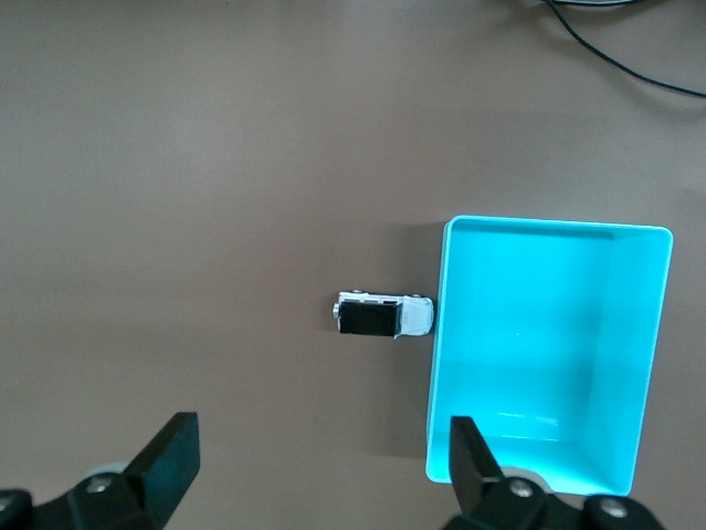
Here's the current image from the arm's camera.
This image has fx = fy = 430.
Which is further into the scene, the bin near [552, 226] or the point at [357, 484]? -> Of the two, the bin near [552, 226] and the point at [357, 484], the farther is the point at [357, 484].
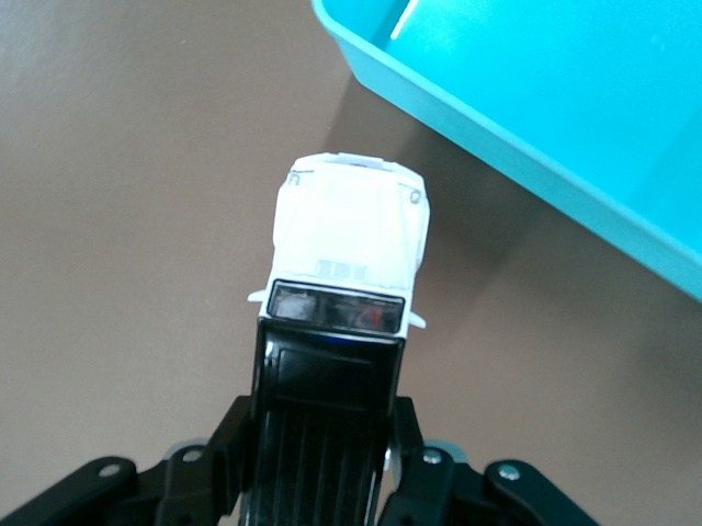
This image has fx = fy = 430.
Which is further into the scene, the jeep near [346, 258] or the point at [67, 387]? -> Of the two, the jeep near [346, 258] and the point at [67, 387], the farther is the point at [67, 387].
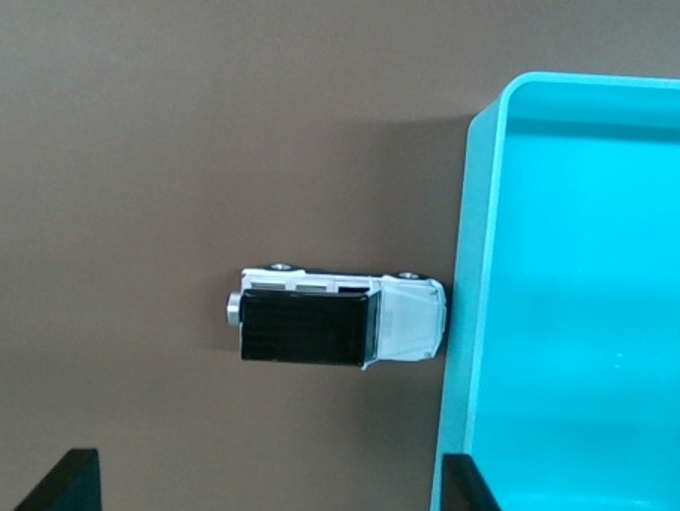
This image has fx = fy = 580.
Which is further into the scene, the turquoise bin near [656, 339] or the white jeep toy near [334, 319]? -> Of the two, the turquoise bin near [656, 339] and the white jeep toy near [334, 319], the farther is the turquoise bin.
